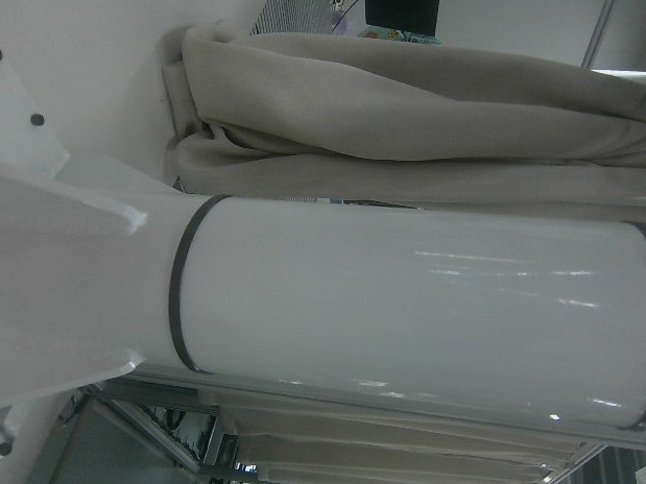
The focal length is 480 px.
Please identify which of the point at 167,65 and the point at 372,146 is nearest the camera.
=> The point at 372,146
depth from camera for the point at 160,45
Roughly is fine.
=> 57 cm
Depth reading at the point at 180,117? Roughly is fine.
=> 59 cm
